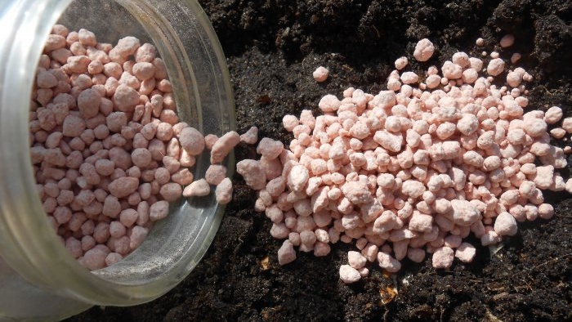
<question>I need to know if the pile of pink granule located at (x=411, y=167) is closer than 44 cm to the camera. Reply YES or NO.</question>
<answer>YES</answer>
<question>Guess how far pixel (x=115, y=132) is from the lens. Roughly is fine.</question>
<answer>21 cm</answer>
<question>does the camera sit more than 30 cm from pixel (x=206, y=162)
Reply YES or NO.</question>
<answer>NO</answer>
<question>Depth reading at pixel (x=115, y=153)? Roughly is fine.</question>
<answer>21 cm</answer>
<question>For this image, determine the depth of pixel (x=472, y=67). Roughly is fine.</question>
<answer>21 cm</answer>
